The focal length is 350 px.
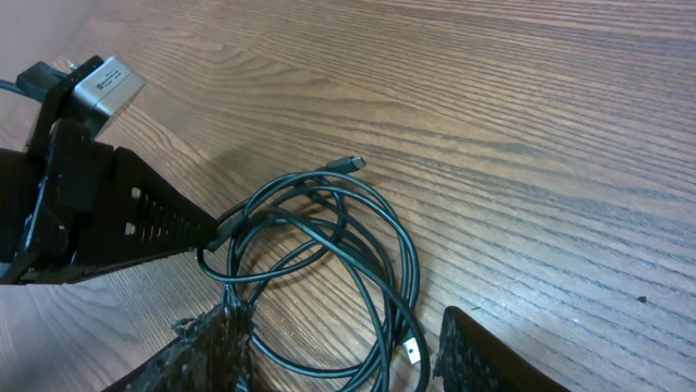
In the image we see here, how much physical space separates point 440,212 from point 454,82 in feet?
0.341

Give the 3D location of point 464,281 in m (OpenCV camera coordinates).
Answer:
(0.071, 0.052, 0.209)

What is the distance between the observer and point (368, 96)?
0.296 metres

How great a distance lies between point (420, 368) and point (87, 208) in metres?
0.195

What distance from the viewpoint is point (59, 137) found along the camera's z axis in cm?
16.3

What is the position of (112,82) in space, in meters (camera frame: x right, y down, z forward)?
(-0.142, -0.068, 0.214)

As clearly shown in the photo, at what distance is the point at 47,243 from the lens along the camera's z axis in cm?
15.3

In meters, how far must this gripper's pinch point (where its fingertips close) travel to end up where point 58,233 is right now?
0.144

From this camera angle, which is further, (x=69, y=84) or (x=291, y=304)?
(x=291, y=304)

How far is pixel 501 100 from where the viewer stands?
0.798 feet

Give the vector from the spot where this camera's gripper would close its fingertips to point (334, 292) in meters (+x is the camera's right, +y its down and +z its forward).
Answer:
(-0.007, 0.032, 0.147)

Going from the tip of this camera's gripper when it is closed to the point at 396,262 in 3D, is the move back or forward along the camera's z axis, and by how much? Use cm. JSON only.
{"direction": "forward", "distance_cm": 13.6}

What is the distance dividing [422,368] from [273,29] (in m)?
0.367

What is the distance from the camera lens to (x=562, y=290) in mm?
186

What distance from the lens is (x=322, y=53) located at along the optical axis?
13.51 inches

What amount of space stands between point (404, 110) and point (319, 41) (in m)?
0.136

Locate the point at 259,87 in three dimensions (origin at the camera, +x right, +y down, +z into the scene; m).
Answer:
(-0.089, -0.110, 0.365)

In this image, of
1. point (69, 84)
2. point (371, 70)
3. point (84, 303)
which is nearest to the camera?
point (69, 84)

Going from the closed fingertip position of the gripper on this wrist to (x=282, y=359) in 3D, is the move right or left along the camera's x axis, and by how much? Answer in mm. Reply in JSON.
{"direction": "left", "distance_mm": 41}

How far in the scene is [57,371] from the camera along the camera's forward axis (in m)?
0.331

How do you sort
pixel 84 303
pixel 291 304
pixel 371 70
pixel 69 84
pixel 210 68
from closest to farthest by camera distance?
pixel 69 84, pixel 291 304, pixel 371 70, pixel 84 303, pixel 210 68

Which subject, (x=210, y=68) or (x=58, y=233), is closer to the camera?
(x=58, y=233)

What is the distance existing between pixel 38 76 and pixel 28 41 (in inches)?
26.02

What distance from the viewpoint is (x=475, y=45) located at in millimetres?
270

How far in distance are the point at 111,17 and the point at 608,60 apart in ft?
2.499

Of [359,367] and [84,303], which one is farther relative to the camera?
[84,303]

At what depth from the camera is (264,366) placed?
243 mm
